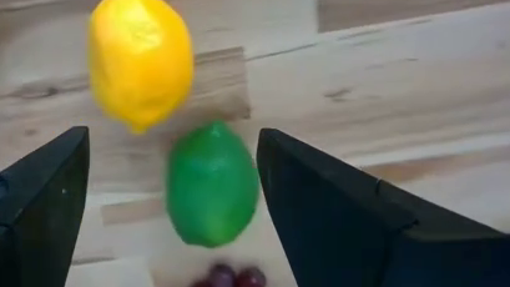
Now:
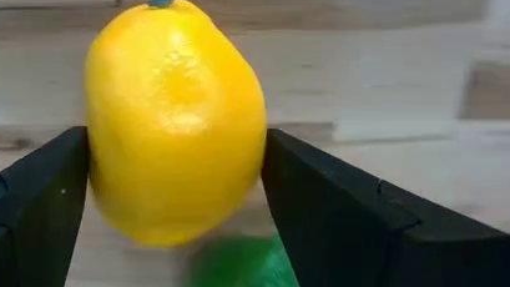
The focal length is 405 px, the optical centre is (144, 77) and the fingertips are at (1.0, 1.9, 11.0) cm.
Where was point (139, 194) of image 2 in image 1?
[126, 98]
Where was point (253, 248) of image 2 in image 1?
[203, 128]
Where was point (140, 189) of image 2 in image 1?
[126, 96]
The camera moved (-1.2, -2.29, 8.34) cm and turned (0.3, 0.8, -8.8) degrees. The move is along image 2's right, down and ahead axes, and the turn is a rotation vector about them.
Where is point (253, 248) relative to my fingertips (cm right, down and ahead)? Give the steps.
Same point in image 1: (203, 128)
Lens distortion: small
Corrected for the turn = (203, 128) rotated by (-0.3, -0.8, 8.8) degrees = (189, 138)
Shift in y = 138 - 248 = -110 px
Pixels from centre = 138 - 77 = 61 px
Depth = (focal length * move down - pixels from centre * move ahead) / shift = (405 * (-2.29) - 61 * 8.34) / (-110) = (-927.45 - 508.74) / (-110) = -1436.19 / (-110) = 13.1 cm
Right of the camera = (x - centre x) * depth / focal length = (253 - 144) * 13.1 / 405 = 3.5 cm
Down from the camera = (y - centre y) * depth / focal length = (248 - 77) * 13.1 / 405 = 5.5 cm
Offset = (right, down, depth) - fingertips = (3.5, 5.5, 13.1) - (1.0, 1.9, 11.0) = (2.5, 3.6, 2.1) cm
Would closing now pinch that exact spot? no
